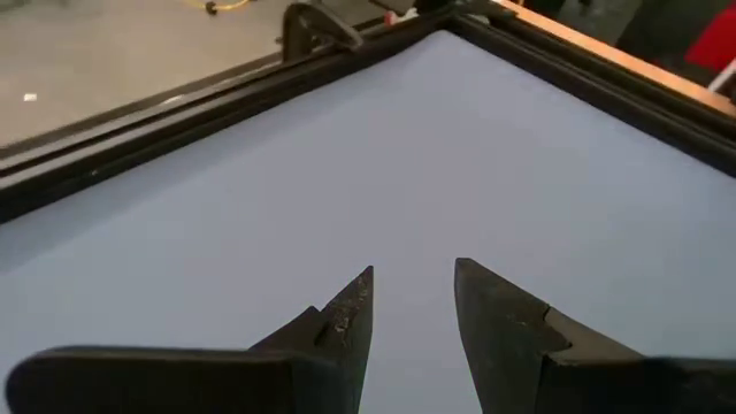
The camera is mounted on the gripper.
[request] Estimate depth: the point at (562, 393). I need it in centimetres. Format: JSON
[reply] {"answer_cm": 5.4}
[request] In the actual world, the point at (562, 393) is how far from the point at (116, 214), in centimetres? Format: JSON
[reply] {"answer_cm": 21.0}
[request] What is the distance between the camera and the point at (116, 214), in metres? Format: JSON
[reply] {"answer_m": 0.189}
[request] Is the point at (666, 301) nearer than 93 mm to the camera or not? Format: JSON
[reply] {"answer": false}
